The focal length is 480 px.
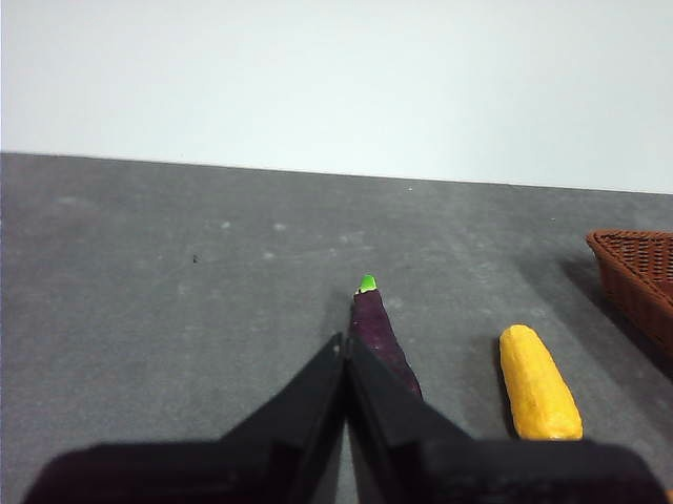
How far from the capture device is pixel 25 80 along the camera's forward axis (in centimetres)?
63.7

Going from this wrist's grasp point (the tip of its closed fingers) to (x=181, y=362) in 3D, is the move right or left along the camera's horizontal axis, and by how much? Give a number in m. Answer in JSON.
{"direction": "left", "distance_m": 0.126}

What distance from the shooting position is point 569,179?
0.88 m

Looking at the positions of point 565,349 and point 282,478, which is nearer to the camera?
point 282,478

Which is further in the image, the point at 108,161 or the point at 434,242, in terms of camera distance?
the point at 108,161

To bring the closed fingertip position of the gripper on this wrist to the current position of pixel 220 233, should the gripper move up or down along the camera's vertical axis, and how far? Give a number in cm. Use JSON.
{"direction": "up", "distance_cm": 4.9}

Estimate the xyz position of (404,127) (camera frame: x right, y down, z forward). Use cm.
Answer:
(9.6, -20.2, 76.9)

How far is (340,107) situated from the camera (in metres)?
0.73

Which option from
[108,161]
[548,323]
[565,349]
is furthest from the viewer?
[108,161]

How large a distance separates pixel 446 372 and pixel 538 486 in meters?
0.37

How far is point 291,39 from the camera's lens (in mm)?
677

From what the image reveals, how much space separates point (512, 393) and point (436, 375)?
0.06 meters

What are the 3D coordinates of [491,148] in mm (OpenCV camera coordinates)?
(251, -178, 816)

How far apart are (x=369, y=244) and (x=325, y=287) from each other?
11.7 centimetres

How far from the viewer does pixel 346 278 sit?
1.672 feet

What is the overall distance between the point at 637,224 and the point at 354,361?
0.81 m

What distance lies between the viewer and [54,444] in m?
0.29

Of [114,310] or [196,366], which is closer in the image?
[196,366]

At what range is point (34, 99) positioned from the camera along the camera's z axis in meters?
0.65

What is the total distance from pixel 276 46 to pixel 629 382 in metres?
0.59

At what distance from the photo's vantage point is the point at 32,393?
32.5 cm

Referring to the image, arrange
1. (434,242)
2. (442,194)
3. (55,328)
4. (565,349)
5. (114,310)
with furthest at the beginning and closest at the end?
(442,194) > (434,242) > (565,349) > (114,310) > (55,328)

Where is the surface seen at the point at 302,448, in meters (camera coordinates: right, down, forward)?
(-0.007, 0.031, 0.075)

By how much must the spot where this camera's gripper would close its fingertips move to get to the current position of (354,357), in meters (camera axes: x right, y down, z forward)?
(0.003, -0.002, -0.020)

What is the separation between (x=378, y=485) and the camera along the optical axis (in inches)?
3.26

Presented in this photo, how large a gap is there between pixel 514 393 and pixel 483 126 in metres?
0.54

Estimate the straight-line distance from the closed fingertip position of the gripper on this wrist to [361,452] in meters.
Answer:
0.04
